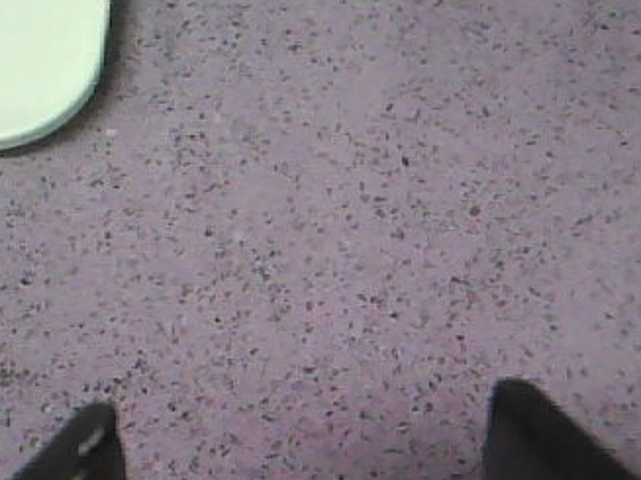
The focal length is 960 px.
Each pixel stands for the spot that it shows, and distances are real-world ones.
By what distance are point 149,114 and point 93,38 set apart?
30 millimetres

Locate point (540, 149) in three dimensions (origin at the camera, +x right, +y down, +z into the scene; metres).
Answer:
(0.069, -0.028, 0.301)

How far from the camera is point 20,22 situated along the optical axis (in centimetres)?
31.7

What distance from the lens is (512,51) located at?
0.32 meters

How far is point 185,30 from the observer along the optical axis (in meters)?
0.32

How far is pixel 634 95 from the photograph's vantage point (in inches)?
12.21

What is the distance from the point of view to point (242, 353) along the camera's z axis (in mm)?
270

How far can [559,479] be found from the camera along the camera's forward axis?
9.2 cm

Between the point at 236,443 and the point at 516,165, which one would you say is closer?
the point at 236,443

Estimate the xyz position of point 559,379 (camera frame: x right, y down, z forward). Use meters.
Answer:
(0.066, 0.038, 0.269)

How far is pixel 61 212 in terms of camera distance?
0.29 meters

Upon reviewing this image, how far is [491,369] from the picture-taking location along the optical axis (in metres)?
0.27

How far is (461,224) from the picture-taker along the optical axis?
289mm

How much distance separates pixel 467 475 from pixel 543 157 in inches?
4.02

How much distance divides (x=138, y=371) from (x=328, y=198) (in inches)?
3.00

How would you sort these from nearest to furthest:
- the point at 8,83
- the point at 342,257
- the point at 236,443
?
the point at 236,443
the point at 342,257
the point at 8,83

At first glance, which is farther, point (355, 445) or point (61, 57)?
point (61, 57)

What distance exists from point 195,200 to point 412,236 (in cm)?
6.7

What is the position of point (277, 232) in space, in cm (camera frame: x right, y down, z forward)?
(-1.3, -0.2, 28.7)

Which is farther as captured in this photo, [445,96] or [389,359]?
[445,96]

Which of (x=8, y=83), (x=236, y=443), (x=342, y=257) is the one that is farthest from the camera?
(x=8, y=83)

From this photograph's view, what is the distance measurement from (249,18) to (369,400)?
0.448ft

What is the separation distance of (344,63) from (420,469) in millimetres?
133
